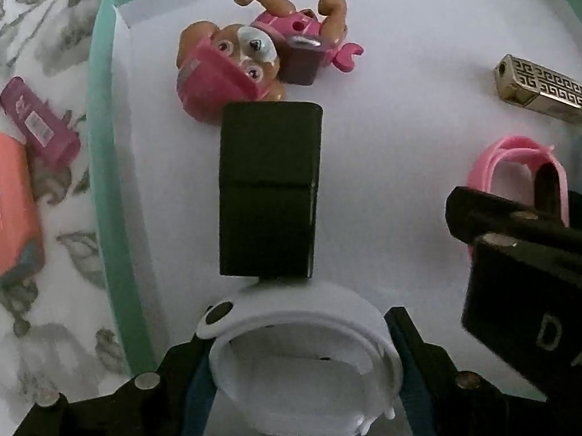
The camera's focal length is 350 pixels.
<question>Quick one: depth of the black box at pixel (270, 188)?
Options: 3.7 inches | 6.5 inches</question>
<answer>3.7 inches</answer>
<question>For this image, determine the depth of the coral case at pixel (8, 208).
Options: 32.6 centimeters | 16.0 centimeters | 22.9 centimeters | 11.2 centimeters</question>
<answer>11.2 centimeters</answer>
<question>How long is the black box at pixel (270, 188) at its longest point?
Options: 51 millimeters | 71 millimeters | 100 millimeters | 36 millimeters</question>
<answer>51 millimeters</answer>
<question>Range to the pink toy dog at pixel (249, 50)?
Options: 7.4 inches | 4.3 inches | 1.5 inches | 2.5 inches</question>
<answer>4.3 inches</answer>
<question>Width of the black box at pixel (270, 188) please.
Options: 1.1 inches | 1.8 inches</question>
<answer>1.1 inches</answer>
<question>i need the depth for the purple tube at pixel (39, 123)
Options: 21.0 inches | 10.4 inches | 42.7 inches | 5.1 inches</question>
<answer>5.1 inches</answer>
